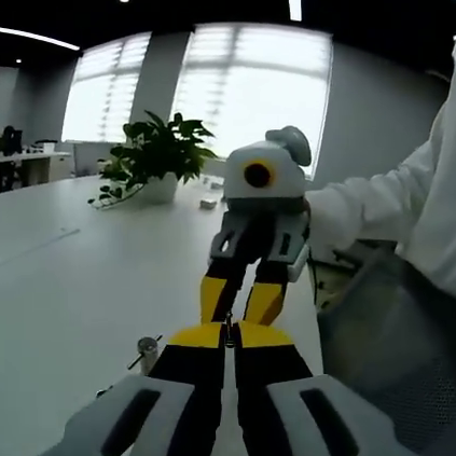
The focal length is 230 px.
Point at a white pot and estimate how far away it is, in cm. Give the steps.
Pixel: (160, 191)
Endpoints: (143, 188), (176, 188)
Apparent size = 176 - 143 = 33 px
True size ≈ 12.9 cm
Distance = focal length · true size / apparent size = 230 · 12.9 / 33 = 89.9 cm
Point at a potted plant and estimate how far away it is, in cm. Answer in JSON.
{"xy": [162, 153], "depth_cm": 81.2}
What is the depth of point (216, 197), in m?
1.175
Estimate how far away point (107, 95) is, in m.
2.830
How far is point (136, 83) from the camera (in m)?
2.559
